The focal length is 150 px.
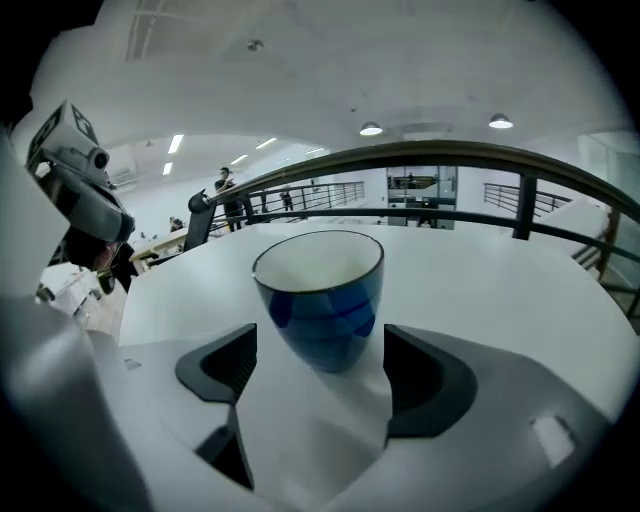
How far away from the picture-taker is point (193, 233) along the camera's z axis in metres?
1.06

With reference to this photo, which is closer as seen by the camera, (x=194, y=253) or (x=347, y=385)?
(x=347, y=385)

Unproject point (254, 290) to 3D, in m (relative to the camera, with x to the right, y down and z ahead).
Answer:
(-0.107, 0.060, 0.231)

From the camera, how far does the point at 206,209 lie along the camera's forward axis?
3.411 ft

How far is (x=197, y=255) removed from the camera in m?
0.45

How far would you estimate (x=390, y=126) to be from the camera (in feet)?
13.10

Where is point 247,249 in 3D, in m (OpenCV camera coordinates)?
(-0.217, -0.013, 0.424)

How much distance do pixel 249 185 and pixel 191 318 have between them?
2.946 feet

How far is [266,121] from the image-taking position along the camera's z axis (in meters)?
2.25

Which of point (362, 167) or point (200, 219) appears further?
point (200, 219)

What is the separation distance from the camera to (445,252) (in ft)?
0.82

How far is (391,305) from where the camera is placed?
0.539 feet

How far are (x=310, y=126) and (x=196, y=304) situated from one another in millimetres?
4103

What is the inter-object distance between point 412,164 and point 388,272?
42.4 centimetres

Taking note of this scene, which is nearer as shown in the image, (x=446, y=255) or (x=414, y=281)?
(x=414, y=281)

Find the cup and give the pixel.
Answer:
(321, 299)

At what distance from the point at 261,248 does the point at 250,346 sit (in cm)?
37.2

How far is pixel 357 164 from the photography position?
500 mm
